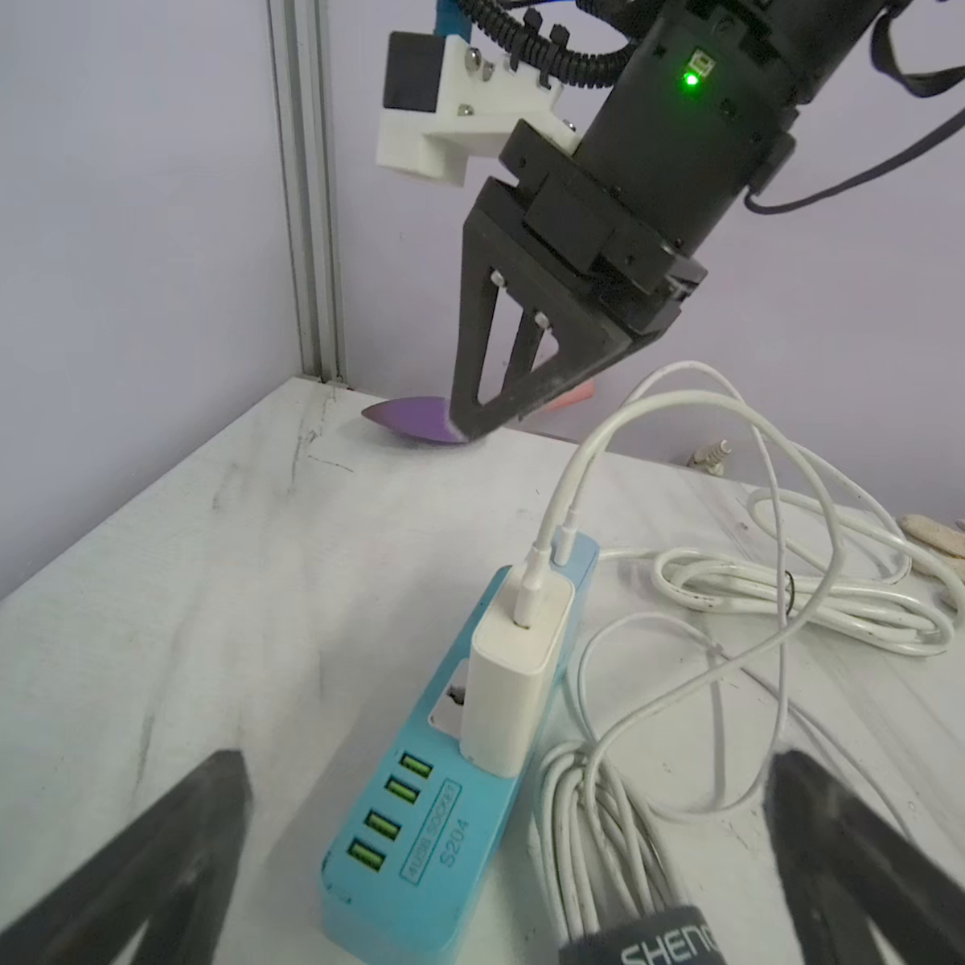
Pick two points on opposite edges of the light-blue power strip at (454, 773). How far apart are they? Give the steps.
Actual size ≈ 5.1 cm
Edges: (390, 748), (514, 796)
Size in the image = √((514 − 390)² + (796 − 748)²) = 133 px
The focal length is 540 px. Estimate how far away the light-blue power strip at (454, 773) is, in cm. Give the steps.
Depth = focal length × actual size ÷ size in the image = 540 × 5.1 ÷ 133 = 20.7 cm
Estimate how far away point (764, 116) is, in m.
0.177
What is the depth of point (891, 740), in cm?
28.0
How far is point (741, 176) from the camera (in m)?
0.185
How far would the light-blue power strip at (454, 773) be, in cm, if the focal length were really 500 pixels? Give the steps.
Depth = focal length × actual size ÷ size in the image = 500 × 5.1 ÷ 133 = 19.2 cm
